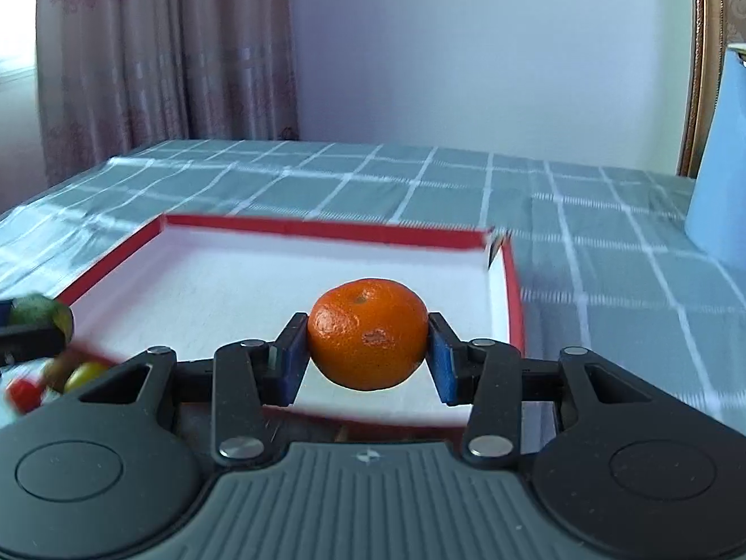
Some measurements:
- Does the width of the orange at (370, 325) exceed 9 cm? Reply YES or NO.
- NO.
- Could you check which is nearer to the camera, the red cherry tomato at (26, 395) or the orange at (370, 325)? Reply in plain English.
- The orange is in front.
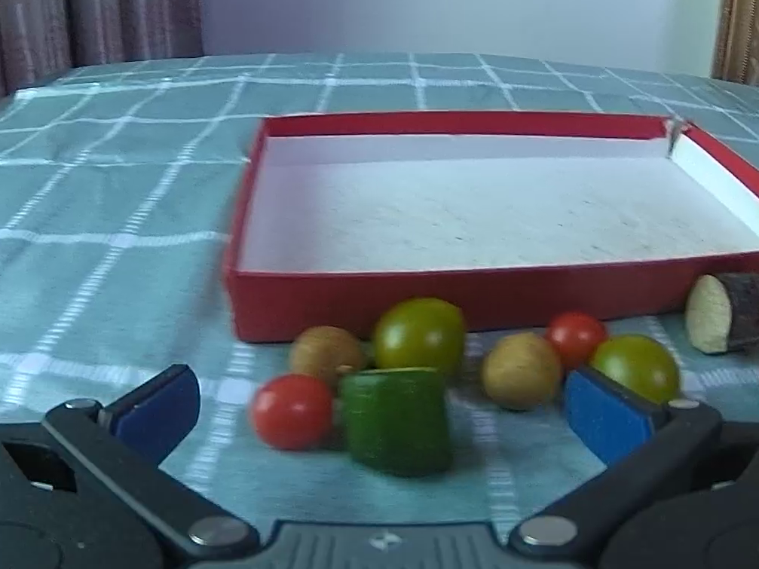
- Does the width of the red cherry tomato at (293, 408) exceed 7 cm? Reply YES or NO.
- NO.
- Could you check which is nearer to the camera, the red cherry tomato at (293, 408) or the red tray at (523, 217)? Reply in plain English.
- The red cherry tomato is in front.
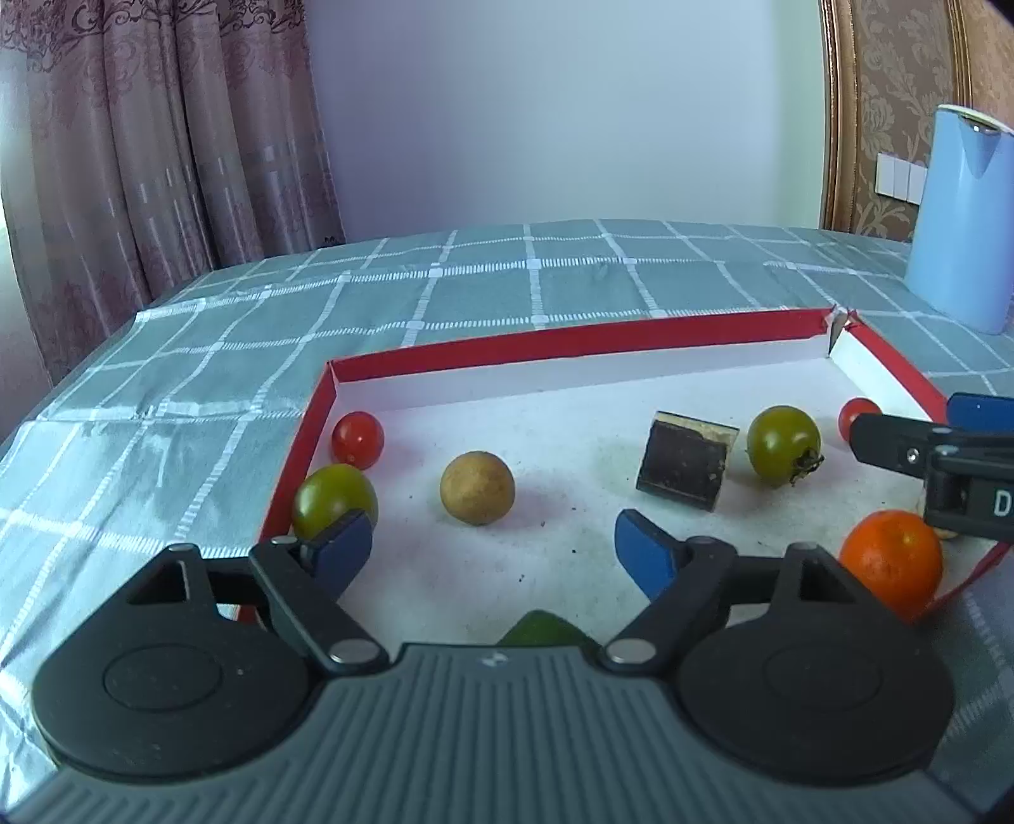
- Could you check which is nearer to the camera, the small red tomato at (357, 438) or the green tomato at (336, 490)? Reply in plain English.
- The green tomato is in front.
